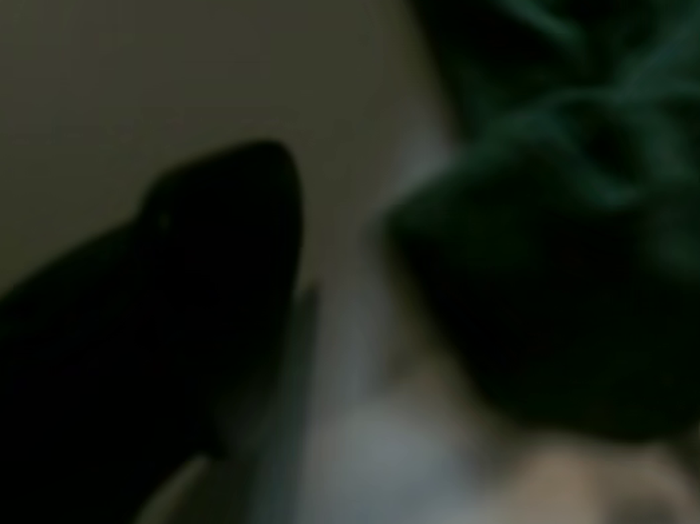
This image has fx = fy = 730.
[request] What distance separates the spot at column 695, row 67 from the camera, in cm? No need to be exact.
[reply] 17 cm
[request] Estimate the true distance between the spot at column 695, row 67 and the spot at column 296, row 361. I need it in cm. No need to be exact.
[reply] 12 cm
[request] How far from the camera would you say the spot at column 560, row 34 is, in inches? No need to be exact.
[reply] 6 in
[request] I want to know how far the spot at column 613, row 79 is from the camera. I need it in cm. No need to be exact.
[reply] 16 cm
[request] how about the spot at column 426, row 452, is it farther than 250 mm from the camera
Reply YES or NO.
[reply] NO
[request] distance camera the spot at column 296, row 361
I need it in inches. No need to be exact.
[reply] 5 in
